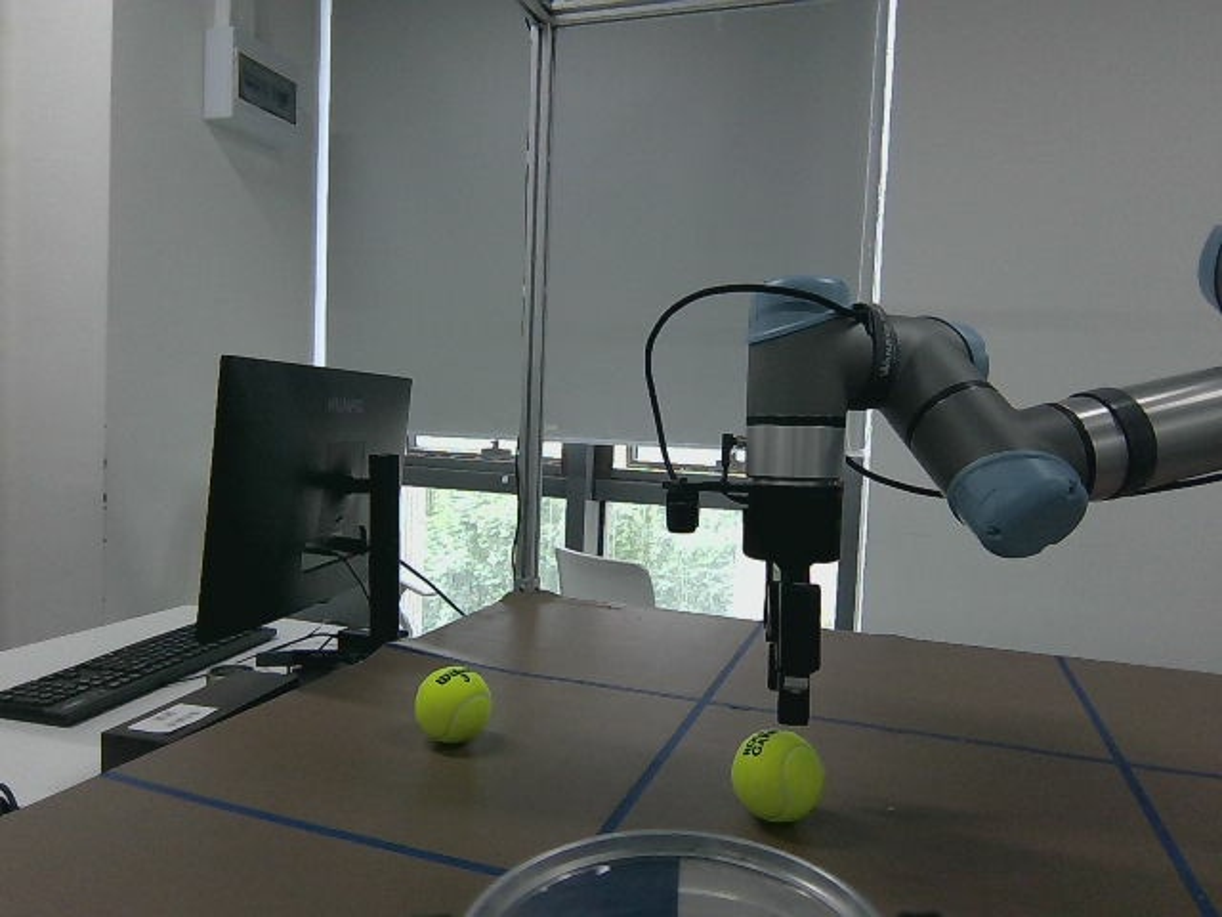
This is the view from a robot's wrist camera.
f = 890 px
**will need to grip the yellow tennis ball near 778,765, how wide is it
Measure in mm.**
68 millimetres

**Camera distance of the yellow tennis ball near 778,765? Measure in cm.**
65.1 centimetres

